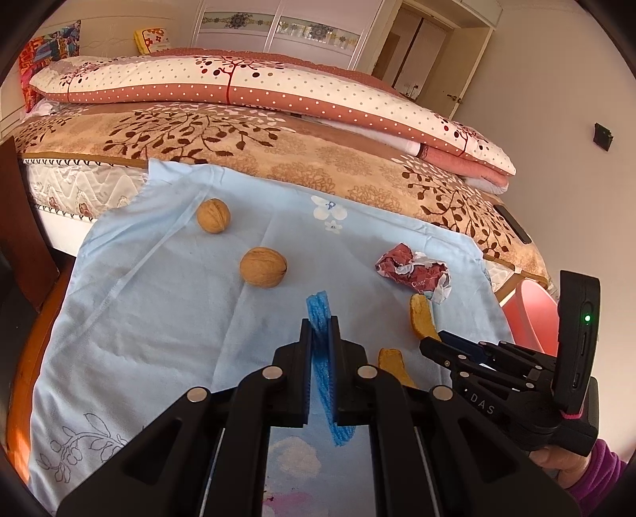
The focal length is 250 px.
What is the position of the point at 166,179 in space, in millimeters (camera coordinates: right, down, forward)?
(-182, -99, 240)

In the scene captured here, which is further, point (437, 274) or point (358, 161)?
point (358, 161)

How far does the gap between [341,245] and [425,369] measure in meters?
0.161

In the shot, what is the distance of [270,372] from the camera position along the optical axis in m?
0.074

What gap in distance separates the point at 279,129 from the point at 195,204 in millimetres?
285

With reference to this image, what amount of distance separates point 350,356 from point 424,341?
0.460ft

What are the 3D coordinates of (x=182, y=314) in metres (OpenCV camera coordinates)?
(-0.105, 0.040, 0.165)

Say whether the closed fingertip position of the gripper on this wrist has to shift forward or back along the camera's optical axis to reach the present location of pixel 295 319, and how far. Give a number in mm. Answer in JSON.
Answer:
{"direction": "forward", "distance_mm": 66}

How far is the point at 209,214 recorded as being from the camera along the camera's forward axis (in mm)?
214

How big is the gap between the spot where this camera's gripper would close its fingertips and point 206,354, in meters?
0.088

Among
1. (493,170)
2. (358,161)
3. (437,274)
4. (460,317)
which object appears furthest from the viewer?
(493,170)

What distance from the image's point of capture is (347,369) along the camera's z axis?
7.8 centimetres

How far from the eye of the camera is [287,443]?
0.416 ft

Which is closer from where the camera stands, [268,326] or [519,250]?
[268,326]

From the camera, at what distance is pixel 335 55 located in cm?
172.4

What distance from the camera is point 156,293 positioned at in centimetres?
16.6

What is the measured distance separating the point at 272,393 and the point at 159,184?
10.75 inches

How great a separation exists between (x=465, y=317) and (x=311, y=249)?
0.208m

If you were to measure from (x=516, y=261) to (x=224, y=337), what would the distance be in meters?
0.642

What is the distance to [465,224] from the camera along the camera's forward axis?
1.421ft

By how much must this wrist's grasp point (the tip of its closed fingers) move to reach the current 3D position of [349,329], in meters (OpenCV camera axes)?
(0.026, 0.023, 0.075)

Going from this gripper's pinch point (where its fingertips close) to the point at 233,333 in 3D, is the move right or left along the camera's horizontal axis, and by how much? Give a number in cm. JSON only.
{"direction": "left", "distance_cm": 6.4}

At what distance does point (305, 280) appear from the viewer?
227 mm

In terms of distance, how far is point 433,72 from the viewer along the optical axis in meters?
2.241

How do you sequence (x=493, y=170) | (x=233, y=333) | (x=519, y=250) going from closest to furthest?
1. (x=233, y=333)
2. (x=519, y=250)
3. (x=493, y=170)

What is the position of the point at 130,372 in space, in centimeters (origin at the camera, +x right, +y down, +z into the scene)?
(-12.9, 7.6, 11.8)

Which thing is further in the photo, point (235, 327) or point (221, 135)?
point (221, 135)
